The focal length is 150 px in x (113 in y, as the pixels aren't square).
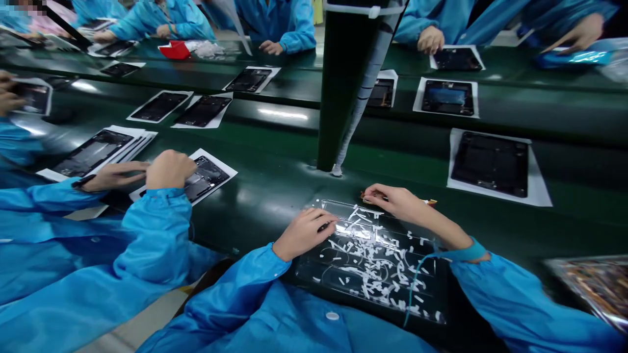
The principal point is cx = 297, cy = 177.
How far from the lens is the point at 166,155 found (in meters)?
0.33

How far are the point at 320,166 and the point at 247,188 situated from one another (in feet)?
0.77

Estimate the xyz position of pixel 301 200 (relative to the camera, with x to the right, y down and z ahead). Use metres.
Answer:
(0.011, 0.084, 0.413)

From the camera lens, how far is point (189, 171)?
35.5 cm

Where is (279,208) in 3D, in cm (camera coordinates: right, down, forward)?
(-4.9, 11.3, 41.2)

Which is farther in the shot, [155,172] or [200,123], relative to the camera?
[200,123]

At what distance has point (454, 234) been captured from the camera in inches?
9.48

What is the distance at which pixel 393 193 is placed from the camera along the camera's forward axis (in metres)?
0.30

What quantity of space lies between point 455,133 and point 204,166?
82.0 centimetres

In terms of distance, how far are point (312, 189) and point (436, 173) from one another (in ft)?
1.15

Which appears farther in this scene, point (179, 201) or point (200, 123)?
point (200, 123)

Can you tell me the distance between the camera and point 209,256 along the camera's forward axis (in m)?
0.54

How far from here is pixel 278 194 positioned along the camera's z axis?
43.8 cm

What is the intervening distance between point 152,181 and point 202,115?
51.6cm

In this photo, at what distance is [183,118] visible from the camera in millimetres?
656

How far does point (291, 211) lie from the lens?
404 mm

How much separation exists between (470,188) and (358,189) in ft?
0.94

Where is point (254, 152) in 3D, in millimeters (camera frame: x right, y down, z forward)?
(-141, -105, 496)

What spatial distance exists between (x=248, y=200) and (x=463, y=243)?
0.45m

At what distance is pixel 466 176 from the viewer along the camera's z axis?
16.39 inches
